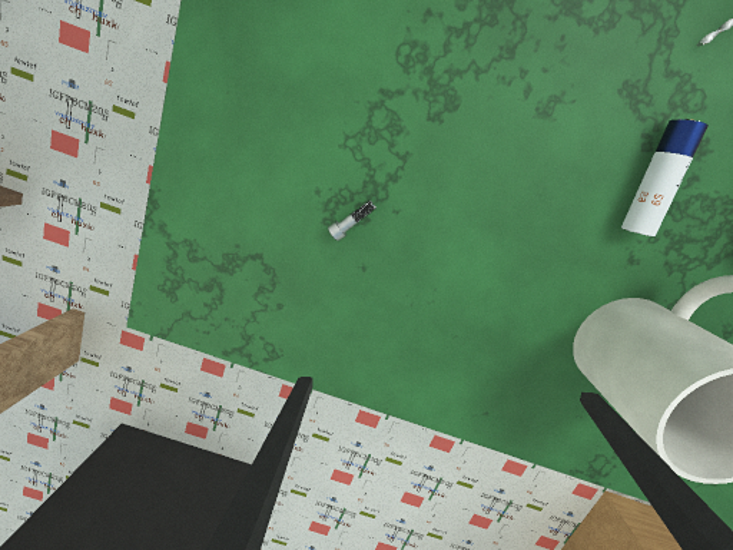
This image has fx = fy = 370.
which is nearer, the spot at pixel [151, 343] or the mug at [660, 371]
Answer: The mug at [660, 371] is the nearer one.
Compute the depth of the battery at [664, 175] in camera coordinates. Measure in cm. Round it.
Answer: The battery at [664, 175] sits about 21 cm away.
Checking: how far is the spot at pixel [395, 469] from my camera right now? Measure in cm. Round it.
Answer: About 140 cm.
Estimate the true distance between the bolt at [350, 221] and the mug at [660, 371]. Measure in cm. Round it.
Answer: Roughly 19 cm.
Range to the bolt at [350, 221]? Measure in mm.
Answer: Estimated at 236 mm.
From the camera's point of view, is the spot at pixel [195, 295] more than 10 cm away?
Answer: Yes
